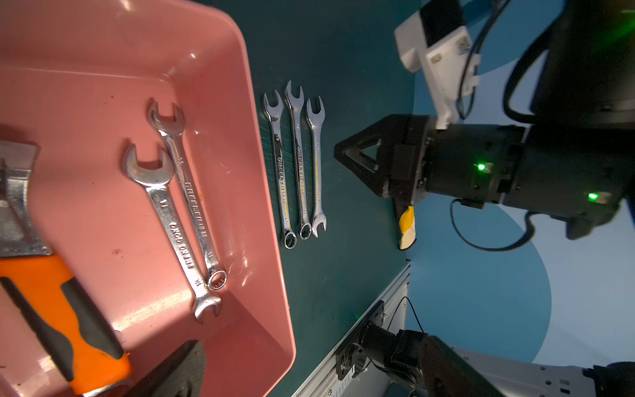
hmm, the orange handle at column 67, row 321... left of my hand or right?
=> left
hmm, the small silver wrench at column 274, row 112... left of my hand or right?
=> left
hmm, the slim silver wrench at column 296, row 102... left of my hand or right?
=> left
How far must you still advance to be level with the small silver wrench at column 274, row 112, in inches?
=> approx. 7.4 in
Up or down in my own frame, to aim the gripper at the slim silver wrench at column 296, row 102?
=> up
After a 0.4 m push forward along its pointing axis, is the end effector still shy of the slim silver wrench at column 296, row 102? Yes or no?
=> no
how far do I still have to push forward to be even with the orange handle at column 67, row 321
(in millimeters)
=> approx. 26 mm
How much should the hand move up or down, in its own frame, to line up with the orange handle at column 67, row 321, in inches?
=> down 1.1 in
